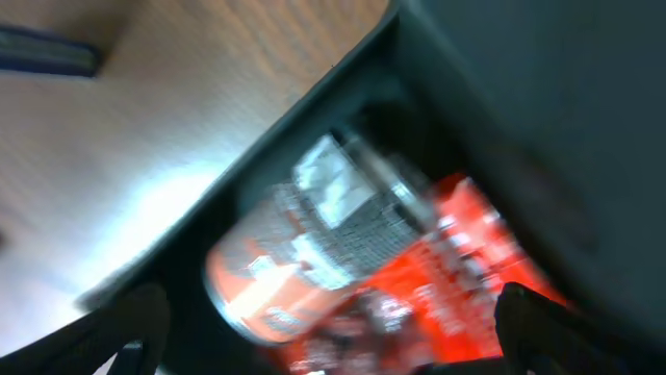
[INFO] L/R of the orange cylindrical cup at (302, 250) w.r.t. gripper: Left.
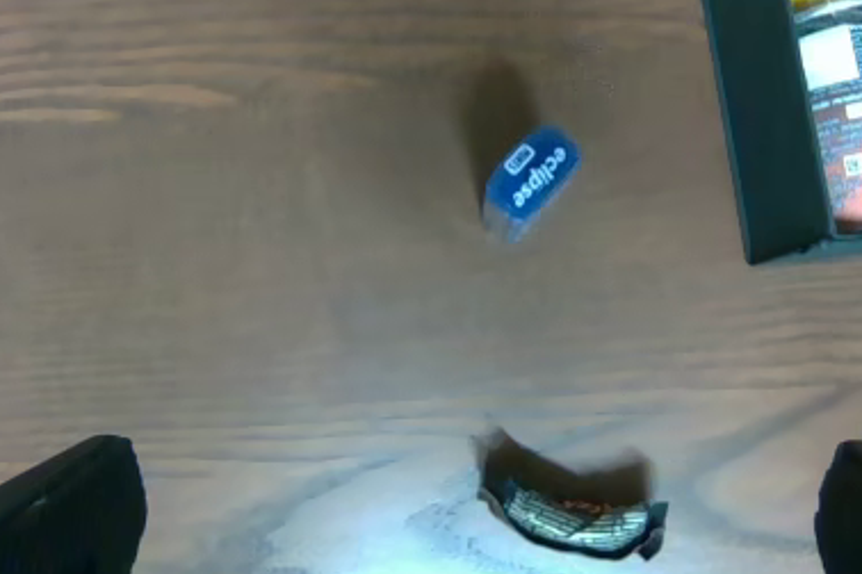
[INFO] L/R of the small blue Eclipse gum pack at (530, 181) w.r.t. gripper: Right.
